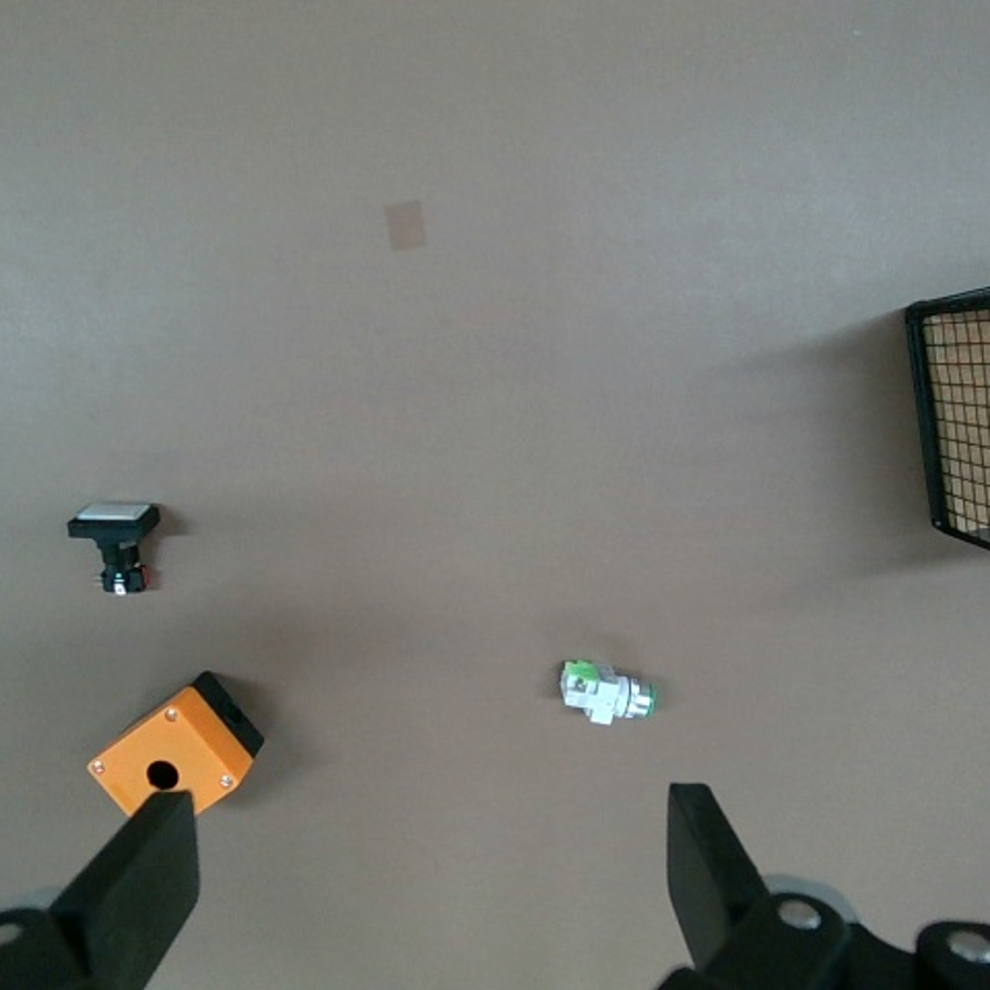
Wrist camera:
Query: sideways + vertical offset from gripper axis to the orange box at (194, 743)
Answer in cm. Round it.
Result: Left: 18 cm, then down: 13 cm.
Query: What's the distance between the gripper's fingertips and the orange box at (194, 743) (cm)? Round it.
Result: Roughly 41 cm.
